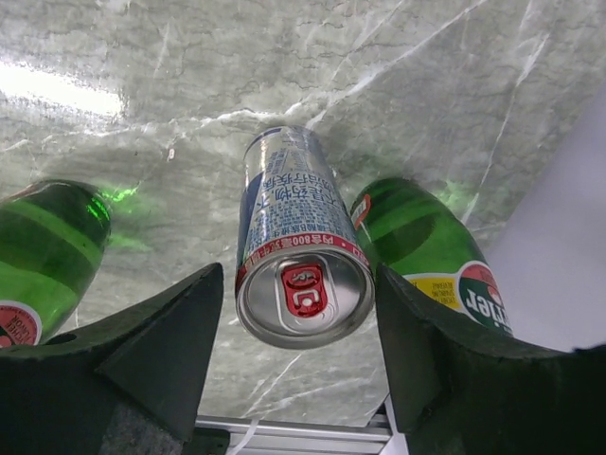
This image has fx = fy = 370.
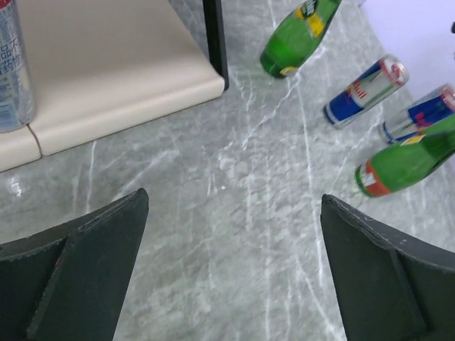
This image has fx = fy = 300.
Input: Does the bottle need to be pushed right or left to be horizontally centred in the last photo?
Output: left
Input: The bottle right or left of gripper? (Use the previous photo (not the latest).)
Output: right
